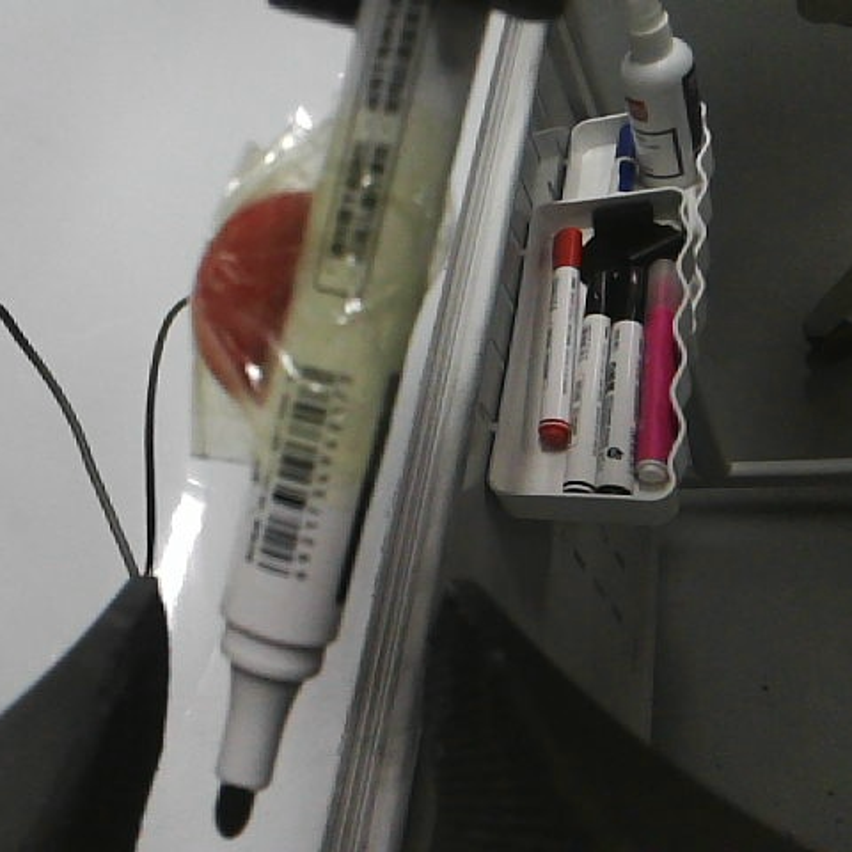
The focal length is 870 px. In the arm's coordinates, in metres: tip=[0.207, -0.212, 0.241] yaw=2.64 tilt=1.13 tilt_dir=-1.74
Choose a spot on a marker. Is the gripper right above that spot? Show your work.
Marker: pixel (560, 341)
Spot straight below the gripper: (296, 639)
Offset right in the image: about -0.012 m (as if seen from straight overhead; perspective puts the point's pixel right of the landing spot)
Offset up in the image: about 0.272 m
Image right, in the arm's axes = (cos(yaw), sin(yaw)) = (cos(2.64), sin(2.64)) = (-0.877, 0.481)
Image up, in the arm's axes = (-sin(yaw), cos(yaw)) = (-0.481, -0.877)
Move = offset right * image right + offset up * image up = -0.012 * (-0.877, 0.481) + 0.272 * (-0.481, -0.877) = (-0.120, -0.244) m
Goal = tip + move = (0.207, -0.212) + (-0.120, -0.244) = (0.087, -0.456) m
Distance to move = sqrt((-0.120)^2 + (-0.244)^2) = 0.272 m
Lined up (within 0.02 m)? 0.272 >= 0.02, so no
